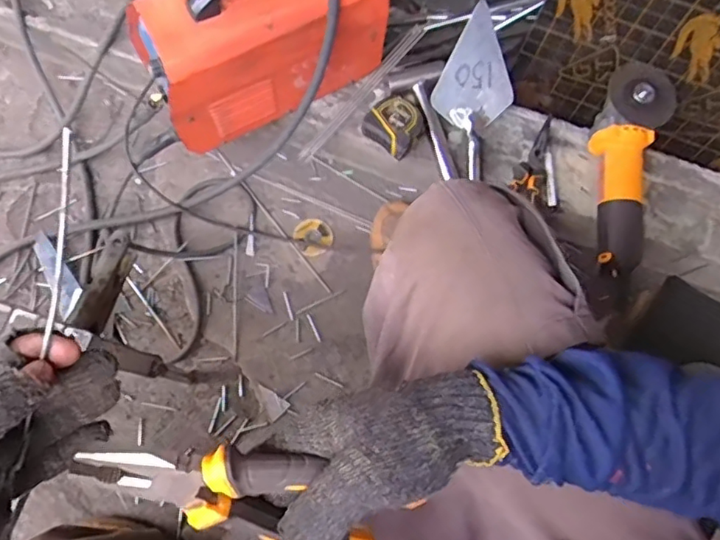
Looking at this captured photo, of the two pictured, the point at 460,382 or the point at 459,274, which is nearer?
the point at 460,382

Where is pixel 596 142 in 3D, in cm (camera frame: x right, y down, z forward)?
(34.0, -18.6, 84.3)

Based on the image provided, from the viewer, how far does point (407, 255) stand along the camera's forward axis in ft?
1.32

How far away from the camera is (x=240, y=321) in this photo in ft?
2.81

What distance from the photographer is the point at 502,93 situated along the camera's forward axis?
865mm

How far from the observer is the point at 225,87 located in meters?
0.72

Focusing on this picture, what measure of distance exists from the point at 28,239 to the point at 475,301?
79.5cm

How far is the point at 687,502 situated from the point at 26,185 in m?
1.00

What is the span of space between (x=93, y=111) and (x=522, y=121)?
2.380ft

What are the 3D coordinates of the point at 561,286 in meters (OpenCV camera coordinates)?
(0.139, 0.011, 0.407)

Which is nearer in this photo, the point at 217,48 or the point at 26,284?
the point at 217,48

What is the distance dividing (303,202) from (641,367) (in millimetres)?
654

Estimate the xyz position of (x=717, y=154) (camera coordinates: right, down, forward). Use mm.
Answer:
(565, -186, 939)

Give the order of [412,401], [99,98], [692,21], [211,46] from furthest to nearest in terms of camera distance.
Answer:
[99,98] > [692,21] > [211,46] > [412,401]

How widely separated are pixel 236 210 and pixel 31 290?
0.35 metres

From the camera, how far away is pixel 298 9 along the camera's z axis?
0.68m

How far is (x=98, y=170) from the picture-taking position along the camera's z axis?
93.3 cm

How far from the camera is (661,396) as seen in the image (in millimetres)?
338

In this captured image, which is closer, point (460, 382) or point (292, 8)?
point (460, 382)

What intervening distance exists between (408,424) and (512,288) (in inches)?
5.08

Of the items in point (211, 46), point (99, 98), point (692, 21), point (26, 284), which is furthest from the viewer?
point (99, 98)

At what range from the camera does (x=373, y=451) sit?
304 mm

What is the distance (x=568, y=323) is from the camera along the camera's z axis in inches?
15.49
